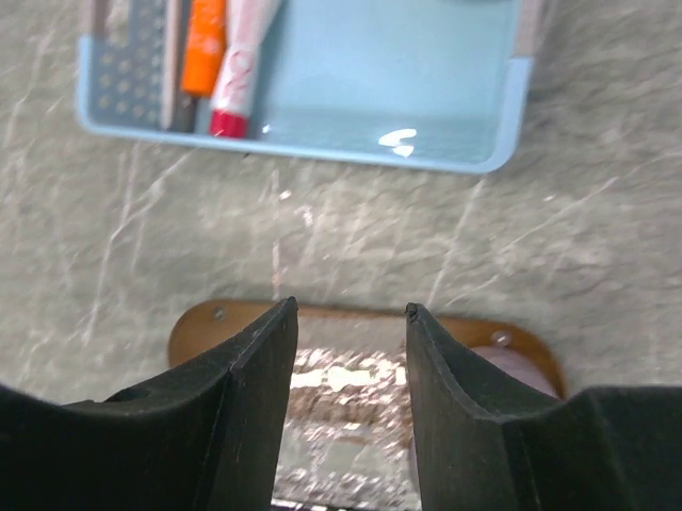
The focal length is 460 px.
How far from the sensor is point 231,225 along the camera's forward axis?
39.6 cm

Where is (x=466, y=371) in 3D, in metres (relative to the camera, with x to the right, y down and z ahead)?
(0.024, 0.022, 0.086)

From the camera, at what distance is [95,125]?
12.92 inches

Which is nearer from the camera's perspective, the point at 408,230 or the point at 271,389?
the point at 271,389

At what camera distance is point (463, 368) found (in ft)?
0.289

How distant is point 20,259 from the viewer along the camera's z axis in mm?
463

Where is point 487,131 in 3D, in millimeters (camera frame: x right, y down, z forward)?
(106, -90, 328)

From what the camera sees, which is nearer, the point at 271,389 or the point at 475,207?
the point at 271,389

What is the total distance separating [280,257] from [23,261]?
269 mm

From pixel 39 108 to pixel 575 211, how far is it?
476 mm

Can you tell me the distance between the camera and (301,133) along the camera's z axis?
1.212ft

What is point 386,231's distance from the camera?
35.9cm

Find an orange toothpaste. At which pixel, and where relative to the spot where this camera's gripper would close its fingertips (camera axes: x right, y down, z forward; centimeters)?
[204, 48], offset (-10.7, -17.7, 21.0)

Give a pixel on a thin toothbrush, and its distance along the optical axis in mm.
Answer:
[169, 59], 375 mm

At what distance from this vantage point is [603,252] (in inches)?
12.45

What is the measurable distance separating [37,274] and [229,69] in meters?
0.284

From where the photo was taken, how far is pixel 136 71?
362mm

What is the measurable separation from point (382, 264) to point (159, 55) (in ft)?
0.808

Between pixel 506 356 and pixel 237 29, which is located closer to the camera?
pixel 506 356

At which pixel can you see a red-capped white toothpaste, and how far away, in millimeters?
[245, 64], 346 millimeters
